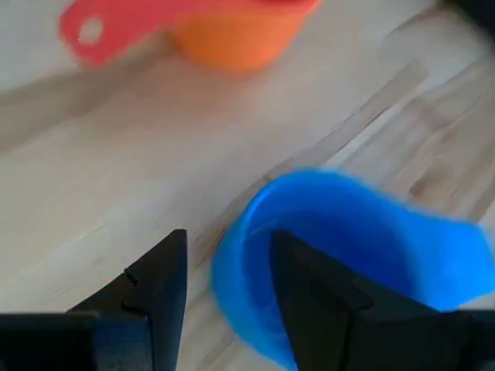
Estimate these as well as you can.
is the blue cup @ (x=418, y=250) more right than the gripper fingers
yes
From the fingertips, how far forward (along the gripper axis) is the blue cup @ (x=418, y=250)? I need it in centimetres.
1.8 centimetres from the fingertips.
